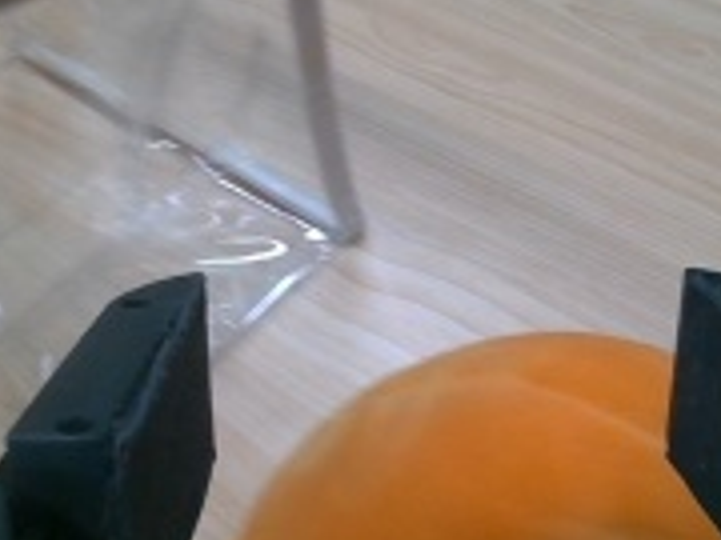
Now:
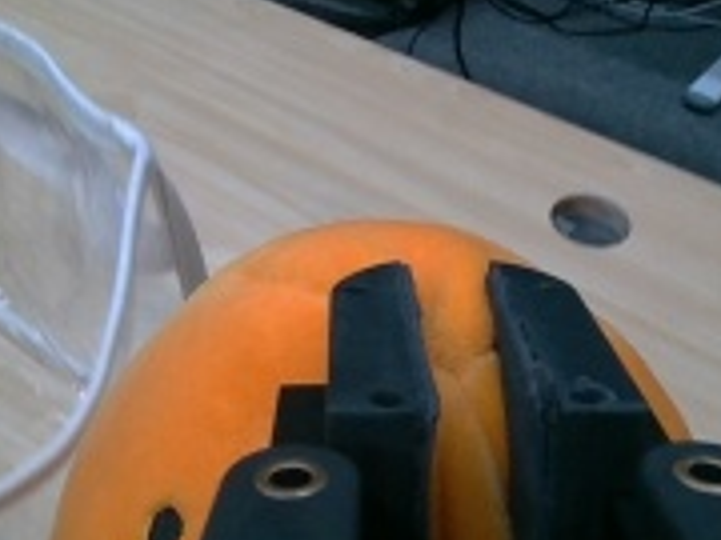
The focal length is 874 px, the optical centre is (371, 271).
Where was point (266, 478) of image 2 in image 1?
on the gripper
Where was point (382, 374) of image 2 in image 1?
on the gripper
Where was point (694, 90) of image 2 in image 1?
out of view
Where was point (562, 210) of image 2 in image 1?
out of view
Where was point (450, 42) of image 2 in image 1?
out of view
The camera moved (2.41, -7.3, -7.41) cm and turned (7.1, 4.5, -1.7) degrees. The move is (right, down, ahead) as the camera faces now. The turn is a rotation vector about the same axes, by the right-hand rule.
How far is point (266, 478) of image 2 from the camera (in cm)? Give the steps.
Match in image 1: it moves with the camera, so can't triangulate
Depth: about 7.1 cm
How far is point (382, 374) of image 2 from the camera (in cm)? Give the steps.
Match in image 1: it moves with the camera, so can't triangulate
Depth: about 8.2 cm
